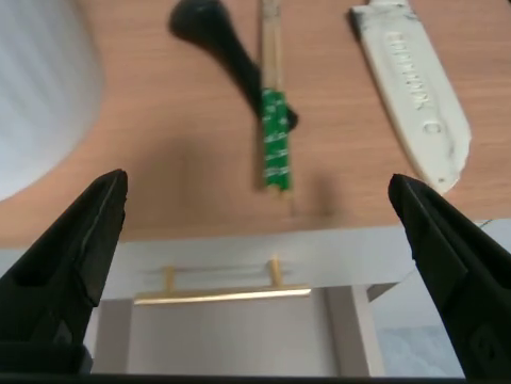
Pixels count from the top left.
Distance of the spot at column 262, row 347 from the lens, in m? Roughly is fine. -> approx. 0.56 metres
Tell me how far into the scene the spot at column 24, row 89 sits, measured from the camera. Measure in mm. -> approx. 174 millimetres
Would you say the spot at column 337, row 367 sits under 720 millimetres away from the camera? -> yes
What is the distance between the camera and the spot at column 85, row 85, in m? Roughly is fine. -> approx. 0.22 metres
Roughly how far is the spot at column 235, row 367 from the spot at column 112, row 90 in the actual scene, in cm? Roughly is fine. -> approx. 46 centimetres
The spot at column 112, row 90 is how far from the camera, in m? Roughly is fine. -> approx. 0.26 metres
